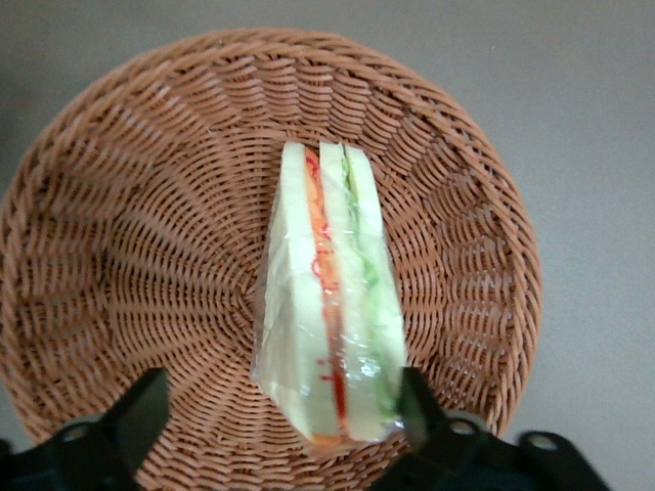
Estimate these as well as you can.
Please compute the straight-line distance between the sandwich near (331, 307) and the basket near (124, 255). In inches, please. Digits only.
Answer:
6.2
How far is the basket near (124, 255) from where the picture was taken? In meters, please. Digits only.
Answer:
0.244
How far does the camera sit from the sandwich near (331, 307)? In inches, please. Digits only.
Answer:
6.0
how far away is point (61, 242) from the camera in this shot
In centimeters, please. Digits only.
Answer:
22.0
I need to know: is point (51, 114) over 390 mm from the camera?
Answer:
nope
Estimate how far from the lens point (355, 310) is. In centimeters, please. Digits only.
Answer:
15.3
